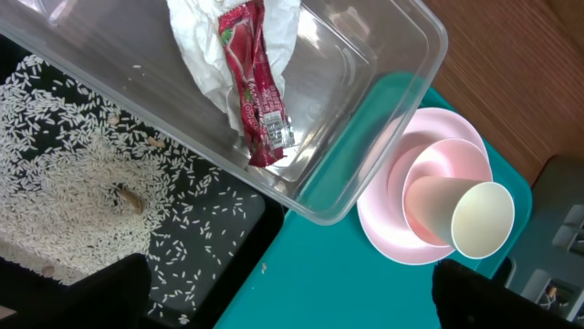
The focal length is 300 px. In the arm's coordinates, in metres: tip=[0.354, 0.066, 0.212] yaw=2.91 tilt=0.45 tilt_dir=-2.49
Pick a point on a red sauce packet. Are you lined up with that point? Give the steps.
Red sauce packet: pixel (250, 76)
Spot straight below the gripper: (230, 174)
Offset right in the picture ≈ 0.012 m
Offset up in the picture ≈ 0.089 m
Picture right, in the arm's axes = (cos(yaw), sin(yaw)) = (cos(2.91), sin(2.91)) = (-0.973, 0.230)
Picture up, in the arm's axes = (-sin(yaw), cos(yaw)) = (-0.230, -0.973)
Move = offset right × picture right + offset up × picture up = 0.012 × (-0.973, 0.230) + 0.089 × (-0.230, -0.973) = (-0.032, -0.084) m
Goal = tip + move = (0.354, 0.066) + (-0.032, -0.084) = (0.322, -0.018) m
Distance to move = √((-0.032)² + (-0.084)²) = 0.090 m
Lined up (within 0.02 m)? 0.090 ≥ 0.02, so no
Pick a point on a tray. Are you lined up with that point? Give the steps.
Tray: pixel (331, 286)
Spot straight below the gripper: (230, 174)
Offset right in the picture ≈ 0.114 m
Offset up in the picture ≈ -0.136 m
Picture right, in the arm's axes = (cos(yaw), sin(yaw)) = (cos(2.91), sin(2.91)) = (-0.973, 0.230)
Picture up, in the arm's axes = (-sin(yaw), cos(yaw)) = (-0.230, -0.973)
Move = offset right × picture right + offset up × picture up = 0.114 × (-0.973, 0.230) + (-0.136) × (-0.230, -0.973) = (-0.080, 0.159) m
Goal = tip + move = (0.354, 0.066) + (-0.080, 0.159) = (0.274, 0.225) m
Distance to move = √((-0.080)² + 0.159²) = 0.178 m
Lined up (within 0.02 m)? 0.178 ≥ 0.02, so no
